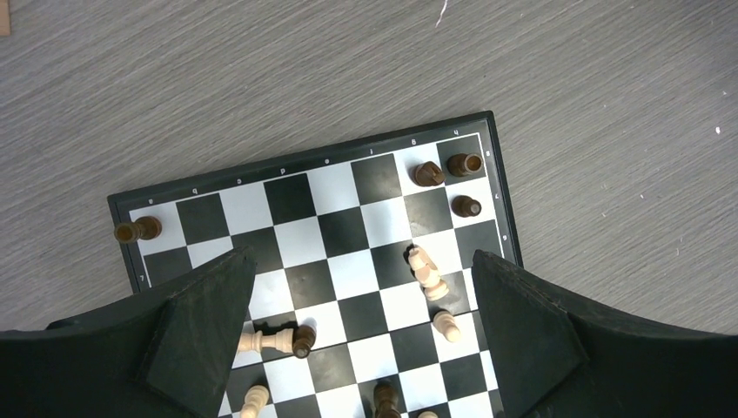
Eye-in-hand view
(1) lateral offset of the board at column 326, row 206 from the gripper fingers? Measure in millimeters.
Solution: 27 mm to the left to line up with the board at column 326, row 206.
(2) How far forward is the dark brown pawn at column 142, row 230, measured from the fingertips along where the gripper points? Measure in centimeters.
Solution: Around 6.7 cm forward.
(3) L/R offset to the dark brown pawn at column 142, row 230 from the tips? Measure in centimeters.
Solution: I'd say 14.6 cm to the left.
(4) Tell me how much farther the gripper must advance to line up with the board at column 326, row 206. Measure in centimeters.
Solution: Close to 9.3 cm.
